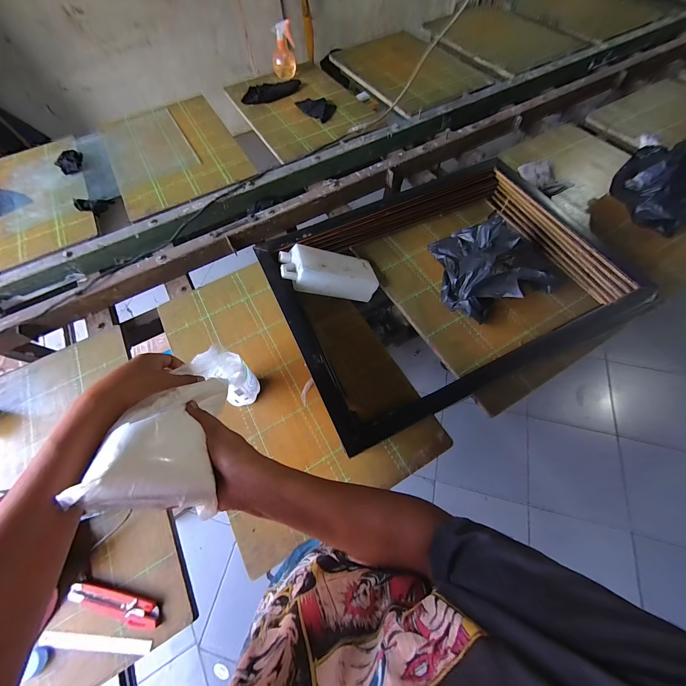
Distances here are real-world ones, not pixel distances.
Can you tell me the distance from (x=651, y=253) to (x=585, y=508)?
115.6cm

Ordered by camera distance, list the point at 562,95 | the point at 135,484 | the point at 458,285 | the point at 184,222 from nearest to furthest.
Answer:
the point at 135,484, the point at 458,285, the point at 184,222, the point at 562,95

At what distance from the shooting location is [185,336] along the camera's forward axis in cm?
64.8

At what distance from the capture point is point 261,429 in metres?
0.549

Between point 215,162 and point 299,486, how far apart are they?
1.017 metres

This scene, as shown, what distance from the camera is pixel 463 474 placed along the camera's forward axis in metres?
1.654

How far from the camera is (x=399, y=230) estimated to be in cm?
75.8

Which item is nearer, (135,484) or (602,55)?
(135,484)

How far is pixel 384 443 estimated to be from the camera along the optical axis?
20.70 inches

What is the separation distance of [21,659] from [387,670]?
26.7 cm

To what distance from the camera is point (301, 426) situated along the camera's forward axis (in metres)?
0.549

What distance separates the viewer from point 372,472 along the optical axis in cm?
50.3

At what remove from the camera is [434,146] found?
2.780ft

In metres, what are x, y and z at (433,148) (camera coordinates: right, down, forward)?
(0.266, -0.568, 0.848)

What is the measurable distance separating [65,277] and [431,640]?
3.342 feet

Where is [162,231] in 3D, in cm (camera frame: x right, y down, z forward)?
(-47.7, -29.5, 76.5)

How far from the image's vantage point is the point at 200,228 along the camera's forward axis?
0.805 meters

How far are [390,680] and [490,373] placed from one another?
1.602 feet

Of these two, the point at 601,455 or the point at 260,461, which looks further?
the point at 601,455

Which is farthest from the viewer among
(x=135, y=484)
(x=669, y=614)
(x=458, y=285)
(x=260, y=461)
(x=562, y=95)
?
(x=669, y=614)

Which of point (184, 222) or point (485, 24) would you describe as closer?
point (184, 222)

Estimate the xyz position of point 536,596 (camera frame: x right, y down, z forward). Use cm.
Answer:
(14.4, 18.9, 21.7)

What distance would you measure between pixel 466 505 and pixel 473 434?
416mm
